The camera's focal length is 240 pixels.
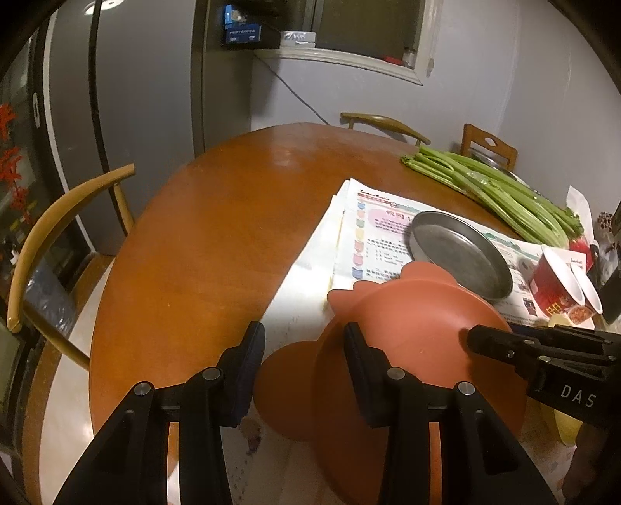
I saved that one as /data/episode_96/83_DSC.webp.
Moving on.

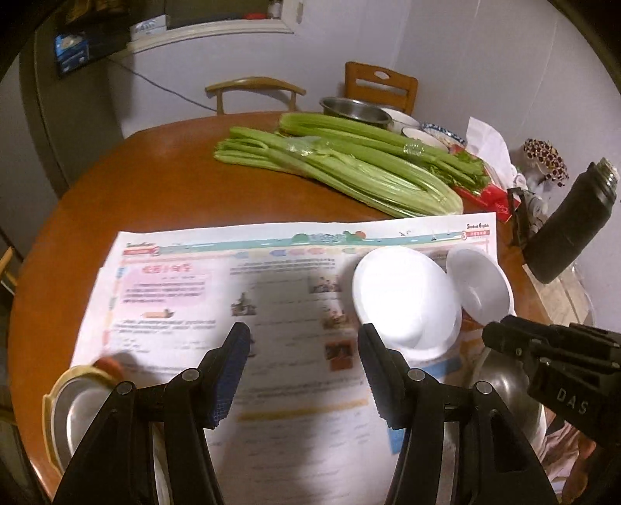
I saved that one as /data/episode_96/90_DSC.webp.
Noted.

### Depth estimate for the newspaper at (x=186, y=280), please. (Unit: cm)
22.7 centimeters.

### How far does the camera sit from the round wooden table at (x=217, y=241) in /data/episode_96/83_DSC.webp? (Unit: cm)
20.8 centimeters.

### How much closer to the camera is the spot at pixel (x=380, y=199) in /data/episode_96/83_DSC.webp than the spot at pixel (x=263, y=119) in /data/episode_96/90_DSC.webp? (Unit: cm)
18.7 centimeters.

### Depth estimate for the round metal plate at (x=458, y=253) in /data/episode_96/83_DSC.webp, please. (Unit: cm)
24.3 centimeters.

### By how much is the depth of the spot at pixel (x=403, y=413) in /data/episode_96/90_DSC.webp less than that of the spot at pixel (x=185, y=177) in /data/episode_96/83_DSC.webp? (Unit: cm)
23.1 centimeters.

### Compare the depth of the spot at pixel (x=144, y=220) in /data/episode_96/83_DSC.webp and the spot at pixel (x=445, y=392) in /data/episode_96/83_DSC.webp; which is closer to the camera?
The spot at pixel (x=445, y=392) in /data/episode_96/83_DSC.webp.

